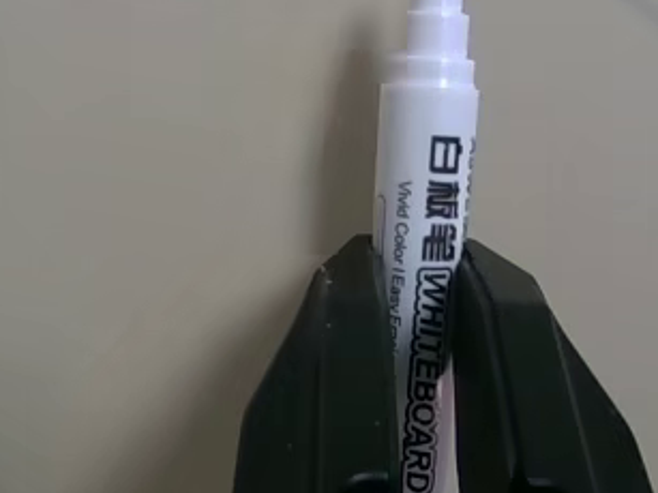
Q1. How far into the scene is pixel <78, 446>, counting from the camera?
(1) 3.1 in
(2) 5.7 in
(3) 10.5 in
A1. (2) 5.7 in

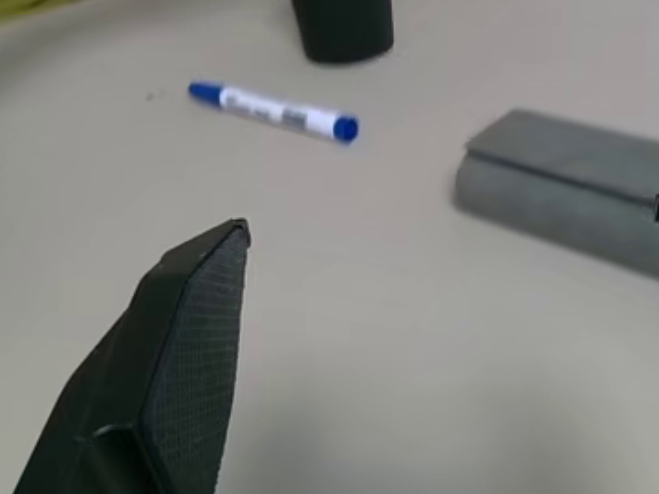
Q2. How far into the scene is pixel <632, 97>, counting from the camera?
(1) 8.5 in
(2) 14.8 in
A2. (2) 14.8 in

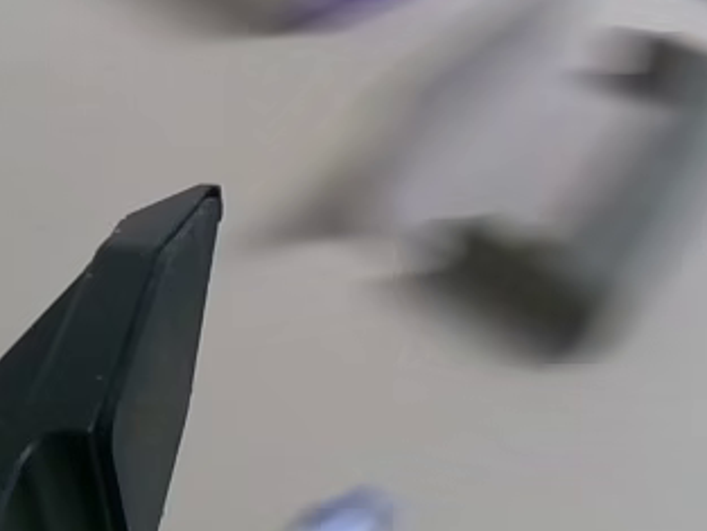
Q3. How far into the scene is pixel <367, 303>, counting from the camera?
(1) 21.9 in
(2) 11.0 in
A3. (2) 11.0 in

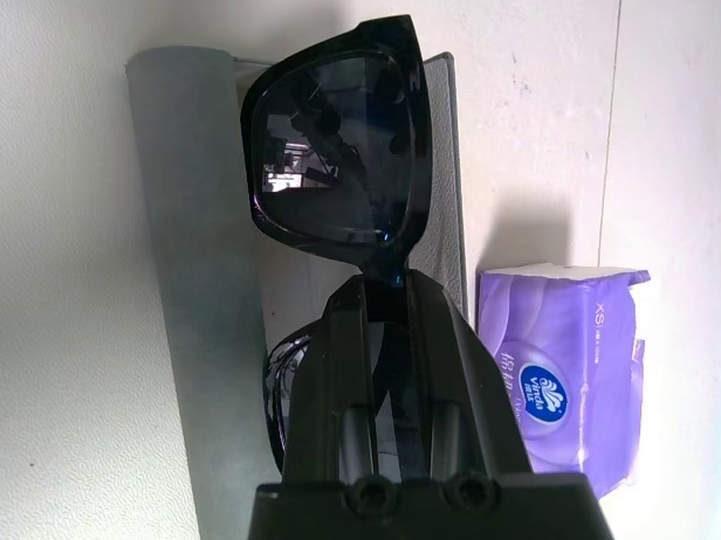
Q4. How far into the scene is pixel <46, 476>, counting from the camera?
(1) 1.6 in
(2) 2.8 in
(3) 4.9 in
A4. (3) 4.9 in

